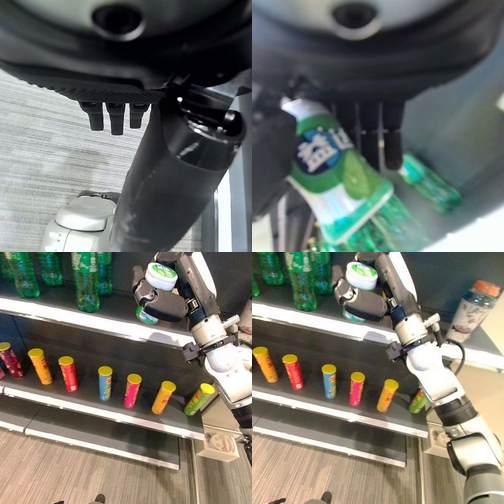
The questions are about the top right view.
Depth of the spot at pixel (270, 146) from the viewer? 0.058 metres.
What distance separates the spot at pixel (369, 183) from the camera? 0.079 metres.
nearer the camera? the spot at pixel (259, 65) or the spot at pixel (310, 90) The spot at pixel (259, 65).
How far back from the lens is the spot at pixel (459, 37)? 0.053 metres.
